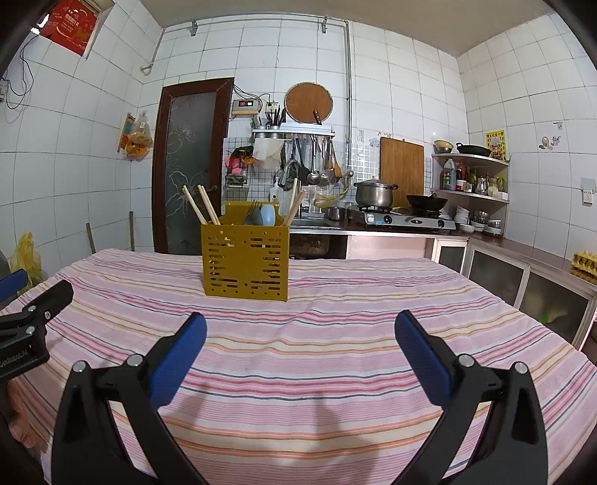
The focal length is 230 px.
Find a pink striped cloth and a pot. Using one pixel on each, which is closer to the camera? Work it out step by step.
Pink striped cloth: pixel (303, 389), depth ~ 19.3 cm
Pot: pixel (372, 192), depth ~ 133.0 cm
Depths: 19.3 < 133.0
Closer to the camera: pink striped cloth
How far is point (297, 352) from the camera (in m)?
0.250
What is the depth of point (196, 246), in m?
1.734
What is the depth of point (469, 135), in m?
1.668
